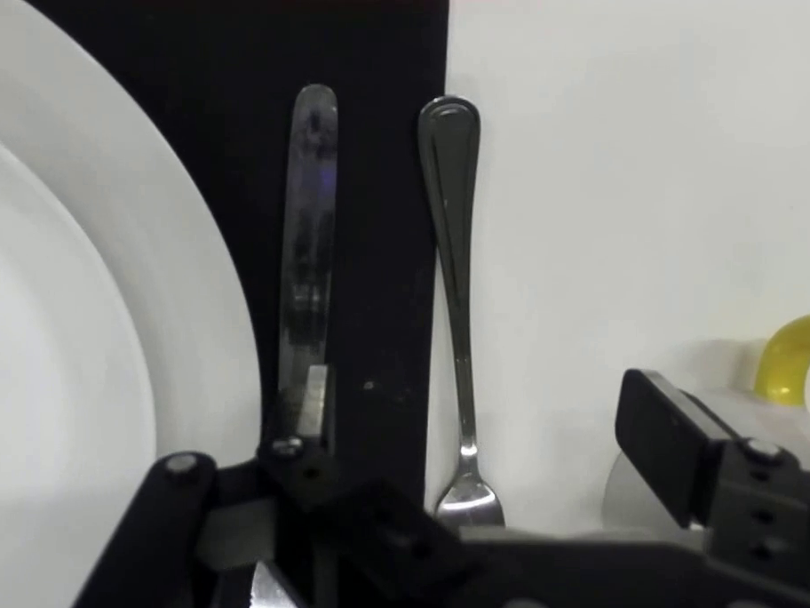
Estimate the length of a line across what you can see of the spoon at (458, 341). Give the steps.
Physical size ~ 14.3 cm
Edge pixels: (444, 96), (470, 525)
Apparent size = sqrt((470 - 444)**2 + (525 - 96)**2) = 430 px
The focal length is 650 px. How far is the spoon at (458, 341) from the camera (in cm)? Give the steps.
Depth = focal length * physical size / apparent size = 650 * 14.3 / 430 = 21.6 cm
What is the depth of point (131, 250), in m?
0.168
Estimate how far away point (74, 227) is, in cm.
16.0
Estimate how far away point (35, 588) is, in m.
0.196
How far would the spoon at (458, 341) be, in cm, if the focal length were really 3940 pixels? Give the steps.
Depth = focal length * physical size / apparent size = 3940 * 14.3 / 430 = 131.0 cm
